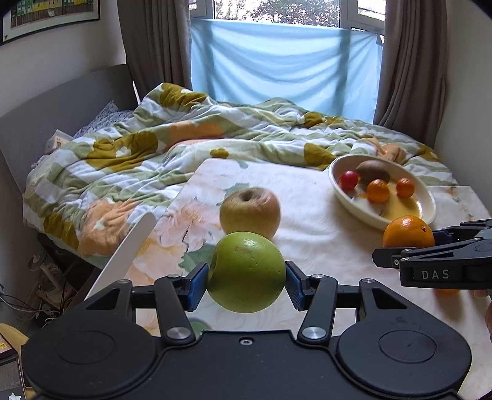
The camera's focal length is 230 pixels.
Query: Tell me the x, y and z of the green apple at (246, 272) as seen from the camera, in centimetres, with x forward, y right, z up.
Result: (11.8, 0.0, -3.0)
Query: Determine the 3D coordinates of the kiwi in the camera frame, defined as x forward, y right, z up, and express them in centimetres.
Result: (33.2, 20.5, 7.5)
